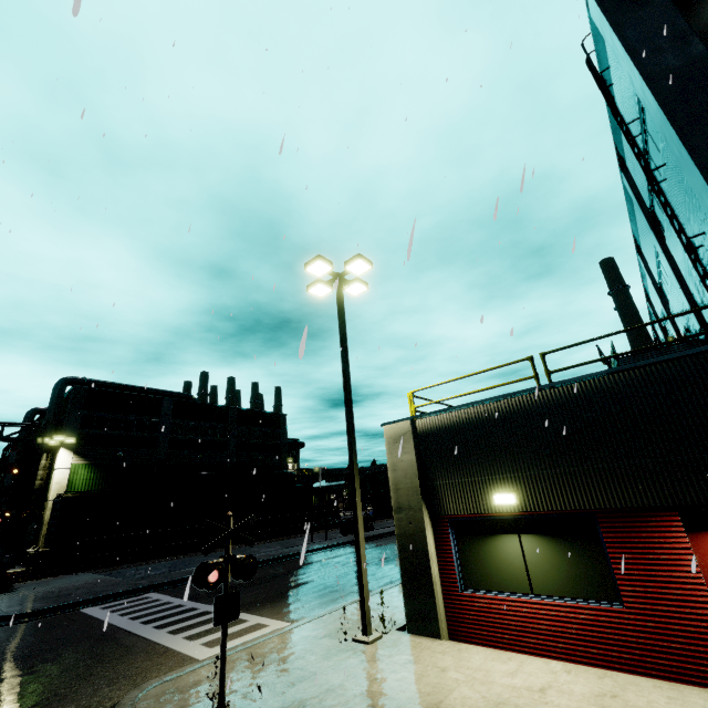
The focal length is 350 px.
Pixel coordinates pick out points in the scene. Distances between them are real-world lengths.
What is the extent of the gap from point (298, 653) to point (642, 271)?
27.4 metres

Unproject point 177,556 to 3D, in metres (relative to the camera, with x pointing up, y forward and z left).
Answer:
(-15.58, 27.17, 13.54)

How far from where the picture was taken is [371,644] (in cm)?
788

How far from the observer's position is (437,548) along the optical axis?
8508mm

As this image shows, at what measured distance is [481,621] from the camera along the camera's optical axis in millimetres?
7531

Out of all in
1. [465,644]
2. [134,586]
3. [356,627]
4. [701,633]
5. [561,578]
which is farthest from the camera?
[134,586]

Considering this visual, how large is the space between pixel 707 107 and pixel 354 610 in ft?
47.4

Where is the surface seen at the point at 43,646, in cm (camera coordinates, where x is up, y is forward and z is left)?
(-870, 1053, 923)

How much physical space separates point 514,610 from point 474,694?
2065 mm

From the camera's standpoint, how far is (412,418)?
31.1ft

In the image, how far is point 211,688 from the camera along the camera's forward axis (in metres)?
6.57

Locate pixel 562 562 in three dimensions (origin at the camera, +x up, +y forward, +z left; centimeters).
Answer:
(-409, 695, -409)

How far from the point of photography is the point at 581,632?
643cm

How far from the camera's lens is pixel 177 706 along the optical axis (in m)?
6.07

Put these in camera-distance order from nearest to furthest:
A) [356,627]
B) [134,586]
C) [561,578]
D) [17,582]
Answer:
[561,578] < [356,627] < [134,586] < [17,582]

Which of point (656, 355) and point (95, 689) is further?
point (656, 355)

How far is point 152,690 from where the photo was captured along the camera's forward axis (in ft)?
22.0

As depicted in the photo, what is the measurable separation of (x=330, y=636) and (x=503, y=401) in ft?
23.1

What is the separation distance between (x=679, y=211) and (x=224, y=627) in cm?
1480

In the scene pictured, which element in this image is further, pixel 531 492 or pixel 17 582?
pixel 17 582

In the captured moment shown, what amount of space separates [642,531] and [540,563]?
197cm

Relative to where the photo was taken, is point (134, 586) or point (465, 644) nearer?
point (465, 644)

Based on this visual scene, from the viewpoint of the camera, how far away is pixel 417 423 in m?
9.65
